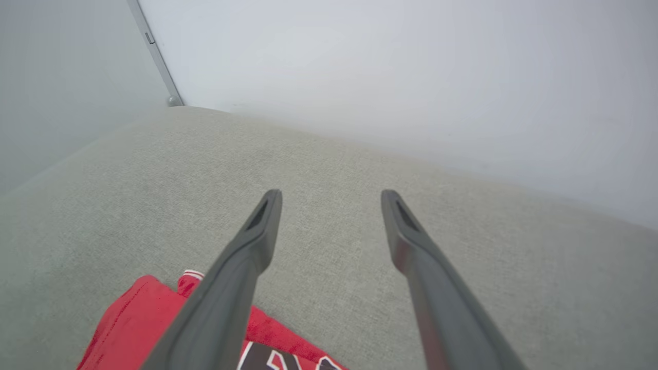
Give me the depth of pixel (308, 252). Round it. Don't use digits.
twenty-nine centimetres
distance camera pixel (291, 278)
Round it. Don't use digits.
twenty-seven centimetres
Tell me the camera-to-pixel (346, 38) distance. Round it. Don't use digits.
fifty-two centimetres
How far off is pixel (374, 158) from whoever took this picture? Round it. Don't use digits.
forty-four centimetres
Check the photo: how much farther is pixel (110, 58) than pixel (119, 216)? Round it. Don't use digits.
thirty-nine centimetres
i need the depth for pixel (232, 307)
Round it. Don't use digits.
six centimetres
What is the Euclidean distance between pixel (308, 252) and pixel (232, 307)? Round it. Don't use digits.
twenty-three centimetres
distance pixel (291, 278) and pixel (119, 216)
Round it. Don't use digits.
twenty-seven centimetres
